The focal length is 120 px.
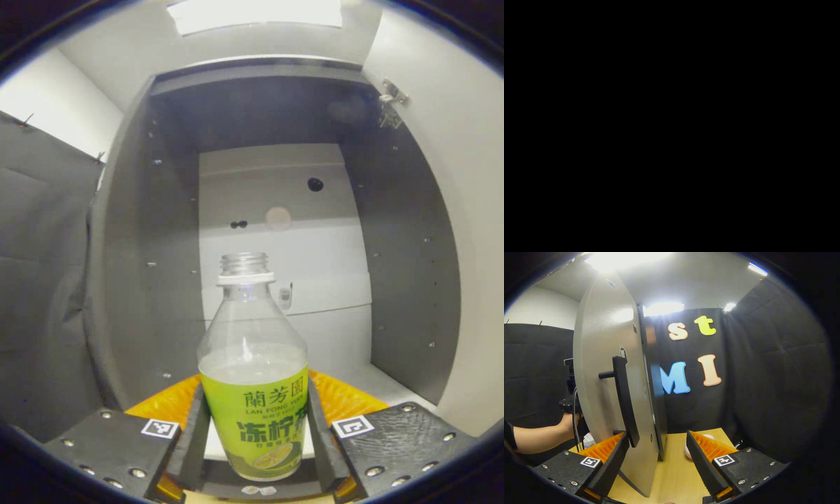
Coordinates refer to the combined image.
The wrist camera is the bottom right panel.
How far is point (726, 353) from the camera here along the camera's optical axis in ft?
3.126

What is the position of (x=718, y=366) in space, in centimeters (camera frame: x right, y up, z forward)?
(40.3, 11.0, 95.2)

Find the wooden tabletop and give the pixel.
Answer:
(674, 473)

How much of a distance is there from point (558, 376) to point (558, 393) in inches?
7.01

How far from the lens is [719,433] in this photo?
74.3cm

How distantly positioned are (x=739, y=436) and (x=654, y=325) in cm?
149.5

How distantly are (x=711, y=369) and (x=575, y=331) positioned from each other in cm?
97.5

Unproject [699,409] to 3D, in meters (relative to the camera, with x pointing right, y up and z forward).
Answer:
(0.243, -0.297, 0.933)

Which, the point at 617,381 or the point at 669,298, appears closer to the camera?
the point at 617,381

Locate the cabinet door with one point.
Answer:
(605,356)

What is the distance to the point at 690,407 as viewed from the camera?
3.080ft

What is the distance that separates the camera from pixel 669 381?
963 millimetres

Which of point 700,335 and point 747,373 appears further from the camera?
point 700,335

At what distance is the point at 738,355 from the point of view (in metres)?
0.882

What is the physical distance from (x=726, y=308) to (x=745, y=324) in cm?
38.2

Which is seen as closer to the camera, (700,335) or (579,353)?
(579,353)

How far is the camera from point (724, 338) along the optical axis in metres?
0.970

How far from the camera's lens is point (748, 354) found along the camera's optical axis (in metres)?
0.786

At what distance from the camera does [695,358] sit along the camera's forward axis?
0.982m
